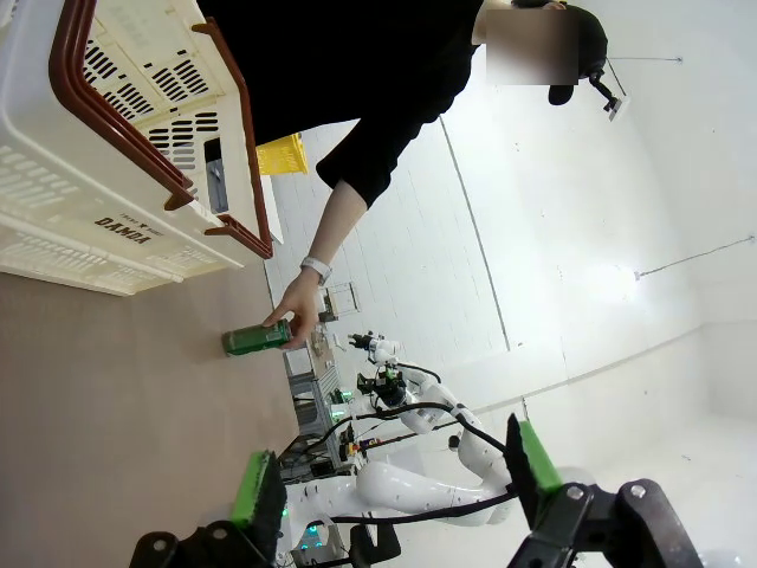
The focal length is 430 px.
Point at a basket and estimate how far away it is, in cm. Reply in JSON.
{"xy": [130, 159], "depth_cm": 19.3}
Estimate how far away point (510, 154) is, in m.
4.22
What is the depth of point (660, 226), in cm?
399.0
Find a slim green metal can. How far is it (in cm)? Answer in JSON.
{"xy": [248, 340], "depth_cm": 78.1}
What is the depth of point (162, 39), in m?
0.37
